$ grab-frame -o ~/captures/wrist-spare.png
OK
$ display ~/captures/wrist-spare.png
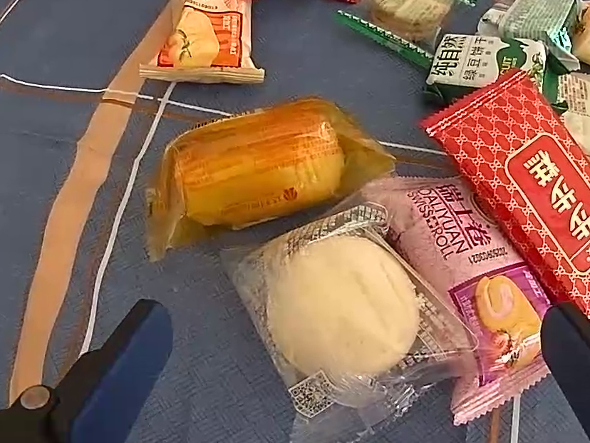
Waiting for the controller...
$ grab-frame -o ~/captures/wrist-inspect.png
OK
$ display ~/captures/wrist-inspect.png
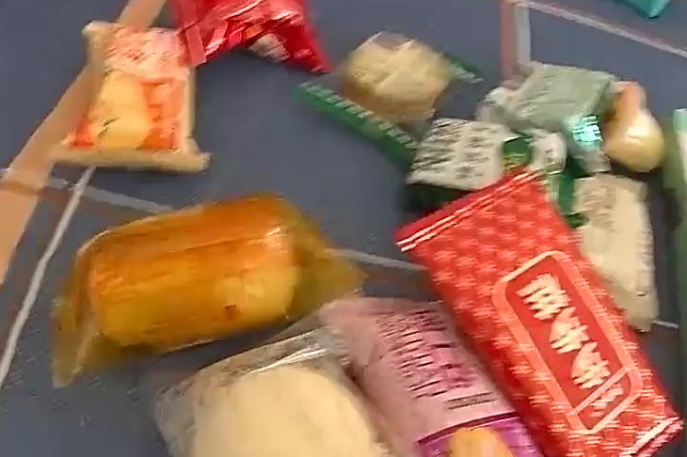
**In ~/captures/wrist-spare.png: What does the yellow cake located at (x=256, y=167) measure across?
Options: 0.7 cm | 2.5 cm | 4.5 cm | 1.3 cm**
4.5 cm

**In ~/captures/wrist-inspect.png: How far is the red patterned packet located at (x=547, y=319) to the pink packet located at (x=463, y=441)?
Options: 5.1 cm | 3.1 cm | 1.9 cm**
5.1 cm

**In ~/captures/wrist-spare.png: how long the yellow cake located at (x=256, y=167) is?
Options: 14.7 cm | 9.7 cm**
9.7 cm

